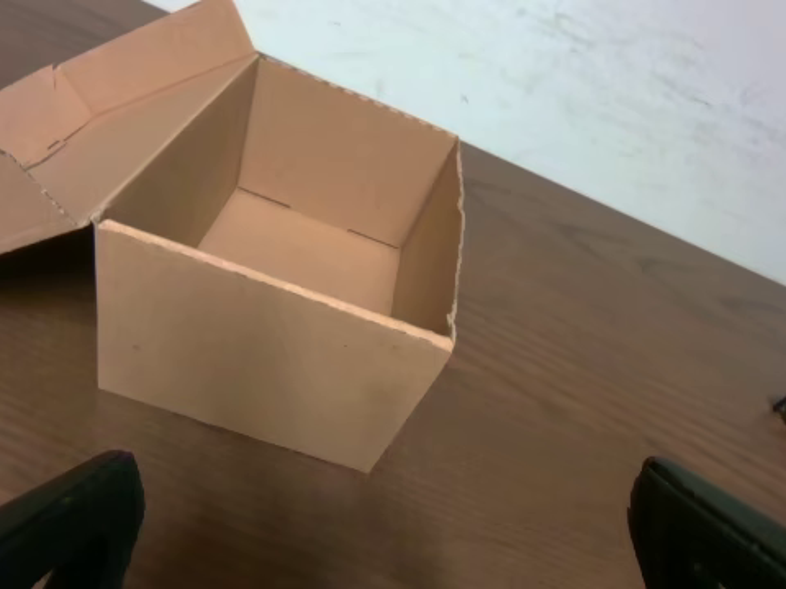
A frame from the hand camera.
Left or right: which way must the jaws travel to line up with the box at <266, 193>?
left
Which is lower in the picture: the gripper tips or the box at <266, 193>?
the gripper tips
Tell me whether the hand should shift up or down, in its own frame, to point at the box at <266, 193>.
down
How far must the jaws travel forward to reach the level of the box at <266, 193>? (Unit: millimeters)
approx. 304 millimeters
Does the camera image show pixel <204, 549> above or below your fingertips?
below
